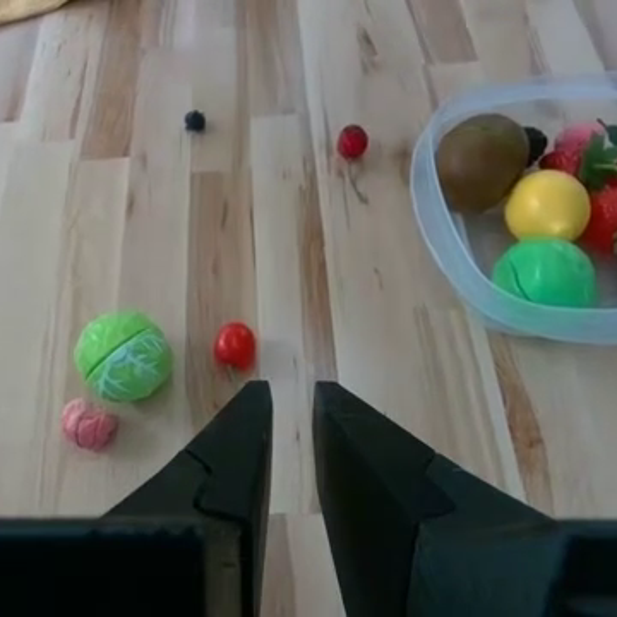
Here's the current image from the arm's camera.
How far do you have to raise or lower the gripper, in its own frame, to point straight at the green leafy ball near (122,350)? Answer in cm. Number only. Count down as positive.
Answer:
+5.7
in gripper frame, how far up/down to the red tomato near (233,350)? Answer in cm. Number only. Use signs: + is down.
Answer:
+6.6
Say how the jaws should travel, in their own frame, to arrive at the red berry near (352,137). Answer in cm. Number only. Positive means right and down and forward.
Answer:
(+5.5, -4.0, +28.7)
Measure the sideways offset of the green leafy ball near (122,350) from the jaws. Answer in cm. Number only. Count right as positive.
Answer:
-7.5
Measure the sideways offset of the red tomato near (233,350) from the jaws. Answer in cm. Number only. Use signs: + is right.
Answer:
-2.0
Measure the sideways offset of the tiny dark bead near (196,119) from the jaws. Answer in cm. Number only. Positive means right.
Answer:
-5.0
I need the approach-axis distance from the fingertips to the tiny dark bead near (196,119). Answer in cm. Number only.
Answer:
32.0
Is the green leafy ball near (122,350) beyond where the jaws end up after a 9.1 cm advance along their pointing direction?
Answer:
yes
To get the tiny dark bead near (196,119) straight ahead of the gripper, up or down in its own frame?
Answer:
up
